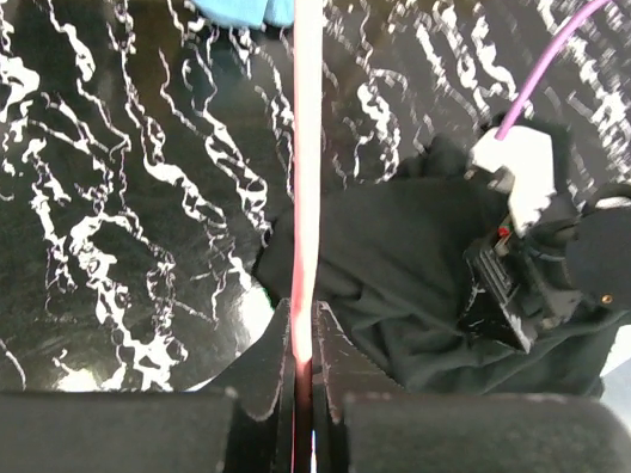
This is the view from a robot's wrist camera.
I'm wondering how far the surface at (442, 331) is from the surface at (189, 277).
roughly 22.3 cm
How far into the scene is the surface at (226, 295), counting from the camera?
roughly 39.0 cm
How much distance separates the camera from the surface at (226, 250)?
roughly 39.9 cm
Which is closest to the camera between the surface at (189, 277) and the surface at (436, 158)?
the surface at (189, 277)
Where along the depth axis is the surface at (442, 331), counting from the camera?
roughly 40.7 cm
What's the z-distance of the surface at (109, 345) from the camera?
roughly 35.5 cm
